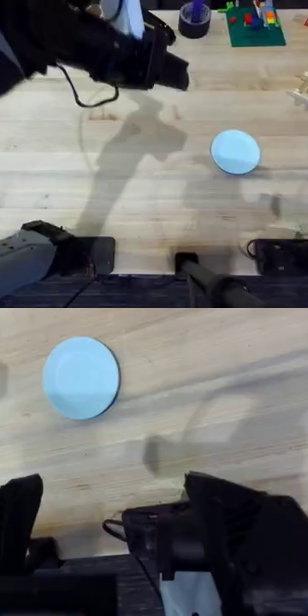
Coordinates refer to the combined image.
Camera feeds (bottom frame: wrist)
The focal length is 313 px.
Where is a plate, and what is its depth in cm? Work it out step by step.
Location: (80, 376)
Edge pixels: (81, 336), (81, 419)
Span in pixels = 419 − 336 = 83 px
Physical span ≈ 11.5 cm
Depth = focal length × physical span ÷ span in pixels = 313 × 11.5 ÷ 83 = 43.4 cm
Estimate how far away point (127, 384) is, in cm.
43.4
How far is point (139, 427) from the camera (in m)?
0.438
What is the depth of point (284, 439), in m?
0.391
